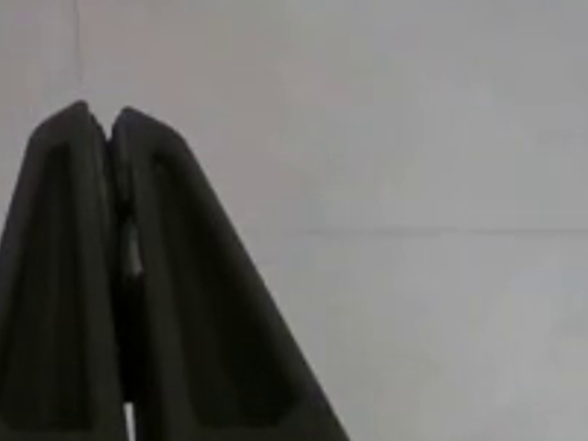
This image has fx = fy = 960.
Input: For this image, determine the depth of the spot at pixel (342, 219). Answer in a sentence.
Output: The estimated depth of the spot at pixel (342, 219) from the camera is 1058 mm.
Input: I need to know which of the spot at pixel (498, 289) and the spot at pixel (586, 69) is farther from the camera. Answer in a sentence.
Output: In terms of distance to the camera, between the spot at pixel (498, 289) and the spot at pixel (586, 69) the larger belongs to the spot at pixel (586, 69).
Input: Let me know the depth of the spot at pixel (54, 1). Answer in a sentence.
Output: The z-distance from the camera to the spot at pixel (54, 1) is 1220 mm.
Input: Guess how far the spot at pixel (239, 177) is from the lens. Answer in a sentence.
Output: The distance between the lens and the spot at pixel (239, 177) is 1067 mm.
